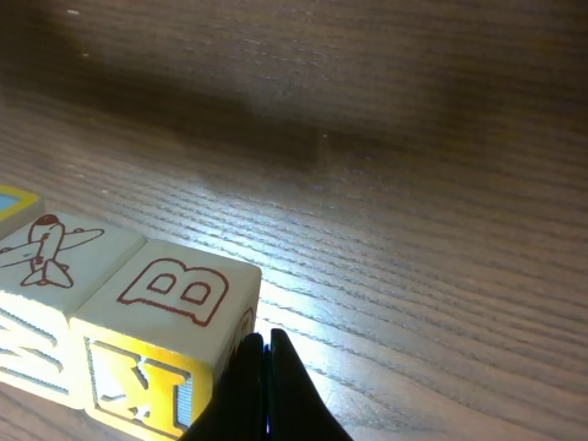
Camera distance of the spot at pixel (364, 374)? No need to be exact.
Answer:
The spot at pixel (364, 374) sits about 168 millimeters away.
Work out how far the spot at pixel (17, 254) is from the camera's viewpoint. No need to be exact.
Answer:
It's about 89 millimeters away.
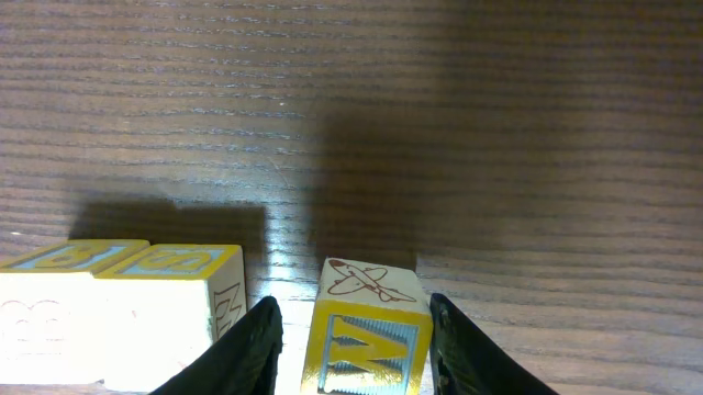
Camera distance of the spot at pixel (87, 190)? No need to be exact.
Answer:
The spot at pixel (87, 190) sits about 114 millimeters away.
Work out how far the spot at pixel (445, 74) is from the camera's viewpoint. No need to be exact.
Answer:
It's about 106 millimeters away.
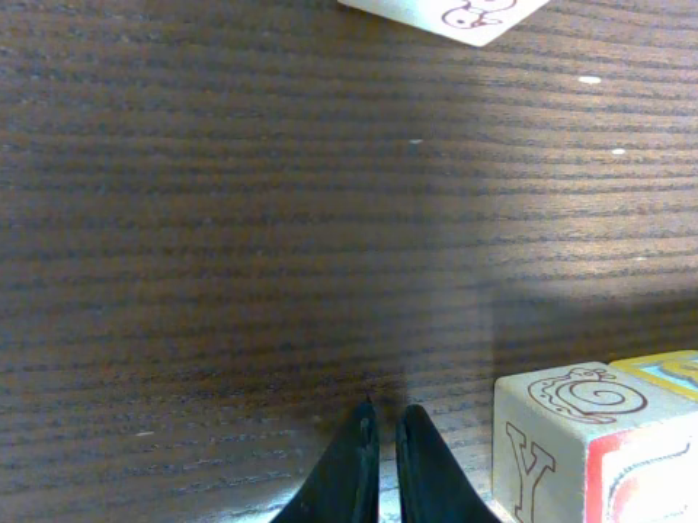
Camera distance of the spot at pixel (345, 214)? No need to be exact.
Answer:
The spot at pixel (345, 214) sits about 91 millimeters away.
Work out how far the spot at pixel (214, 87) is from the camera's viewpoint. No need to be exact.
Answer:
It's about 83 millimeters away.
